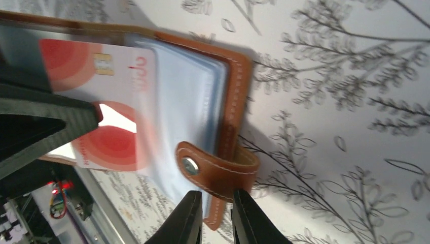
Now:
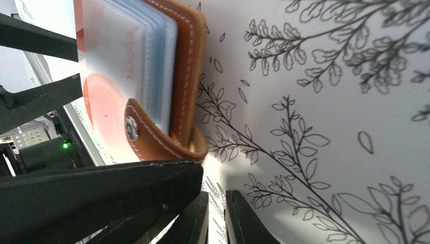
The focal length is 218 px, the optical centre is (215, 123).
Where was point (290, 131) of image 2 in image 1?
[285, 136]
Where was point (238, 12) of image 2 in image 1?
[247, 46]
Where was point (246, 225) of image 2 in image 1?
on the gripper
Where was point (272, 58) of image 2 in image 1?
[273, 82]
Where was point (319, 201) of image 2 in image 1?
[307, 188]
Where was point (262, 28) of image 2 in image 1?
[266, 59]
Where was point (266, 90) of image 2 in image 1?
[268, 105]
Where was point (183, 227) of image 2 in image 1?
on the gripper
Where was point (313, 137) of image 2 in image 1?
[303, 140]
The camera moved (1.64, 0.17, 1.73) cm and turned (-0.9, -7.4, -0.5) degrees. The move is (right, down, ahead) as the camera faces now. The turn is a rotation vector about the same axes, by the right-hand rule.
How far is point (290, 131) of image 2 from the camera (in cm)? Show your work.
Same point in image 1: (285, 136)
Lens distortion: small
Corrected for the turn = (285, 136) rotated by (0.9, 7.4, 0.5) degrees = (317, 134)
Shift in x = 317 - 290 = 27 px
Pixels from centre = 317 - 215 = 102 px
Depth = (focal length · move right - pixels from centre · move ahead) / shift = (218 · 1.64 - 102 · 1.73) / 27 = (357.52 - 176.46) / 27 = 181.06 / 27 = 6.7 cm
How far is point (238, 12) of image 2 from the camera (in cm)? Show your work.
Same point in image 1: (247, 46)
Lens distortion: small
Corrected for the turn = (247, 46) rotated by (0.9, 7.4, 0.5) degrees = (277, 40)
Shift in x = 277 - 238 = 39 px
Pixels from centre = 277 - 215 = 62 px
Depth = (focal length · move right - pixels from centre · move ahead) / shift = (218 · 1.64 - 62 · 1.73) / 39 = (357.52 - 107.26) / 39 = 250.26 / 39 = 6.4 cm
